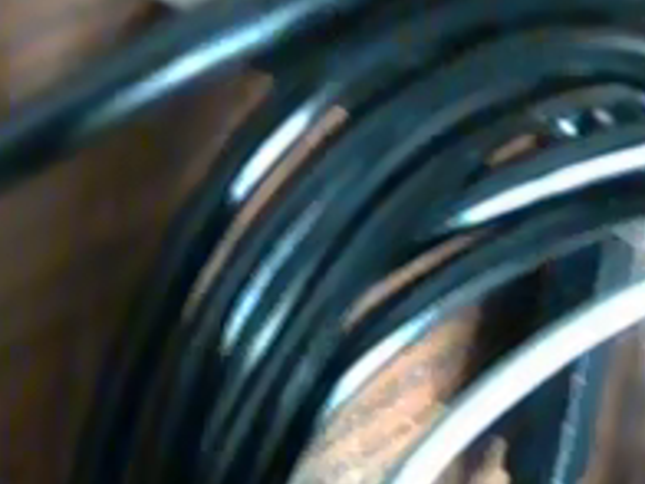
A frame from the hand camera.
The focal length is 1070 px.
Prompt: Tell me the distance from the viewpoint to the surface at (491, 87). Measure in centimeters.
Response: 9.3 cm

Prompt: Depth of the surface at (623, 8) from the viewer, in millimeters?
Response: 101 mm

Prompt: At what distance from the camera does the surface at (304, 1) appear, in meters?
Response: 0.086 m

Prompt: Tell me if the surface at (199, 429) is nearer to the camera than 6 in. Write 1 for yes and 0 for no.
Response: 1

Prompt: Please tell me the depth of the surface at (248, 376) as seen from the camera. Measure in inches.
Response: 3.4 in

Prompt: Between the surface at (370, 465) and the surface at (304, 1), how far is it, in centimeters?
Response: 5.1 cm

